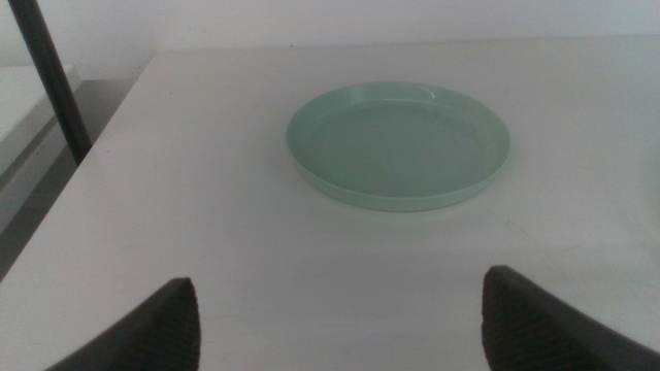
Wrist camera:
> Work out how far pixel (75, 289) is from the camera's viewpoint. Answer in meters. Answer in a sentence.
The camera is separated from pixel (75, 289) by 0.30 m.
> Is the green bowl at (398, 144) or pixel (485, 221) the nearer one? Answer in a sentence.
From the camera's viewpoint, the closer of the green bowl at (398, 144) and pixel (485, 221) is pixel (485, 221).
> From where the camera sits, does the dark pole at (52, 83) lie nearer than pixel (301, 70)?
yep
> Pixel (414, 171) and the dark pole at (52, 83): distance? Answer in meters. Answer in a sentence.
A straight line from pixel (414, 171) to the dark pole at (52, 83) would be 0.30 m long.
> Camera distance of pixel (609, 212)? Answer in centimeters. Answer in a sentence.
The estimated depth of pixel (609, 212) from the camera is 34 cm.
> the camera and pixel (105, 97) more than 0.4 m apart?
yep
